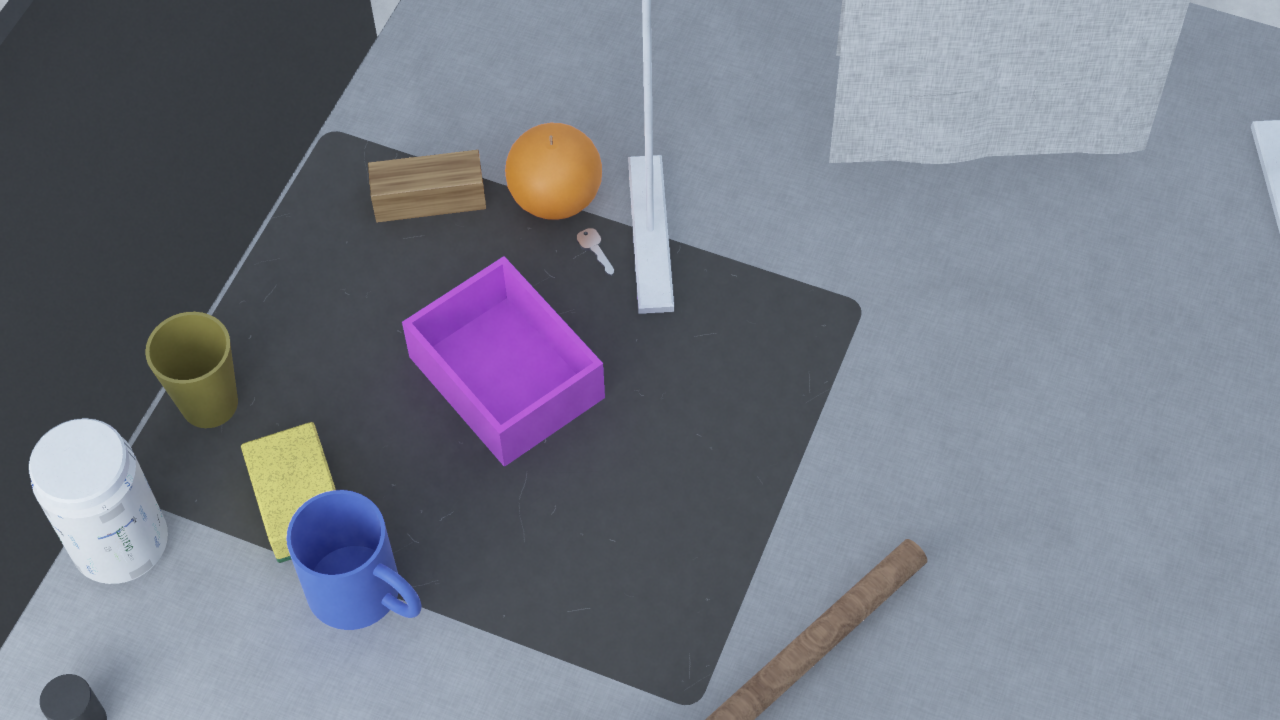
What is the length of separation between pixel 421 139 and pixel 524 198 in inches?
5.78

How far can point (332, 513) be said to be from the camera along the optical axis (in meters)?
1.56

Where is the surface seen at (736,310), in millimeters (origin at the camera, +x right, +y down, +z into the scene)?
(82, -42, 1725)

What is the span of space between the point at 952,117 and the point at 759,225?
0.22 meters

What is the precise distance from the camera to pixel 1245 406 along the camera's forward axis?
65.73 inches

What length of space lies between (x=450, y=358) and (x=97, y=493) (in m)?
0.34

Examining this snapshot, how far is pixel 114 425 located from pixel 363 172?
0.52 meters

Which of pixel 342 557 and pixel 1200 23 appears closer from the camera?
pixel 342 557

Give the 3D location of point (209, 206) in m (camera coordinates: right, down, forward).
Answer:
(-0.464, -0.166, 2.194)

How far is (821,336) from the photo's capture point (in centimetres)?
171.0

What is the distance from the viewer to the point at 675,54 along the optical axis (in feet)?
6.14

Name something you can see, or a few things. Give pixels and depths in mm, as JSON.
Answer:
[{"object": "cup", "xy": [192, 358], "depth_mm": 1666}, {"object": "mug", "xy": [342, 547], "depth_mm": 1609}]

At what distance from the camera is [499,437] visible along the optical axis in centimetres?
161.0

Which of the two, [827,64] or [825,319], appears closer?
[825,319]

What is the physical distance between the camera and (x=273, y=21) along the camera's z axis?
86.41 inches

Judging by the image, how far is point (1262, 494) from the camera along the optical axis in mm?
1627

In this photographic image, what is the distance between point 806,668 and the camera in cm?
153.6

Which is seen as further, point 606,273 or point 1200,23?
point 1200,23
